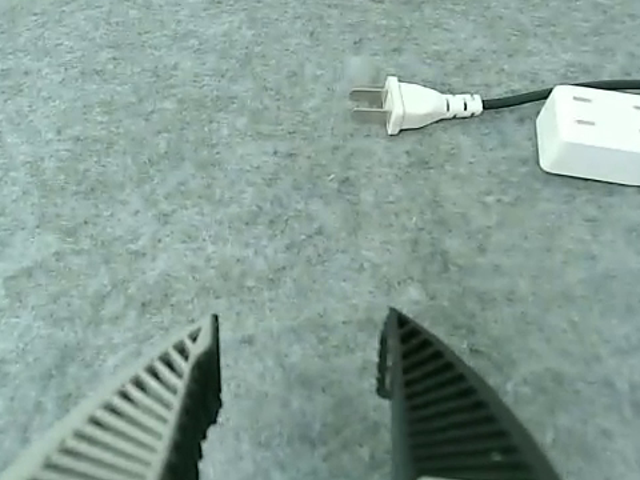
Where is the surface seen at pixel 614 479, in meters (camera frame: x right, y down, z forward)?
(0.080, 0.065, 0.170)

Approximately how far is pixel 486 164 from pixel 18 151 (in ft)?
0.628

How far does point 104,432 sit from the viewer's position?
89 millimetres

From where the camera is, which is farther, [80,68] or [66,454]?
[80,68]

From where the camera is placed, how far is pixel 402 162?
0.238 metres

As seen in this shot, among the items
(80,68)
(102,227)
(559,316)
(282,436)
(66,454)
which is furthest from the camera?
(80,68)

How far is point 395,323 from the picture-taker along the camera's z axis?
12.5cm

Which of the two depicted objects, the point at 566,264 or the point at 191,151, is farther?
the point at 191,151

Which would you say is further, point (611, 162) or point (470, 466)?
point (611, 162)

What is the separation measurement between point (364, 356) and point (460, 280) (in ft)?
0.143

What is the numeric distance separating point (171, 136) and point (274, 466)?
0.141 metres

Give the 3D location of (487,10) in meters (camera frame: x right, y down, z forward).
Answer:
(0.080, -0.110, 0.293)

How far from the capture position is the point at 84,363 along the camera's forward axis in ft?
0.627

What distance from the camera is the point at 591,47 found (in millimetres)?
275

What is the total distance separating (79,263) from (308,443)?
10.5cm

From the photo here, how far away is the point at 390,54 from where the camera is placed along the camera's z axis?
0.909 feet

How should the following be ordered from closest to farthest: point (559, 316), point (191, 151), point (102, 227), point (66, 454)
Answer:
point (66, 454)
point (559, 316)
point (102, 227)
point (191, 151)

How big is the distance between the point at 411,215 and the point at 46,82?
179 mm

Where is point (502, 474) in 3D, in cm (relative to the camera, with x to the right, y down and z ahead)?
(2.5, 3.2, 8.4)

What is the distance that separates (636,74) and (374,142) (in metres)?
0.118

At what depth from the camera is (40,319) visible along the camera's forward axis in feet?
0.657

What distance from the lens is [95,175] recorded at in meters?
0.238

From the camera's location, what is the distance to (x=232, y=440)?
0.580 feet
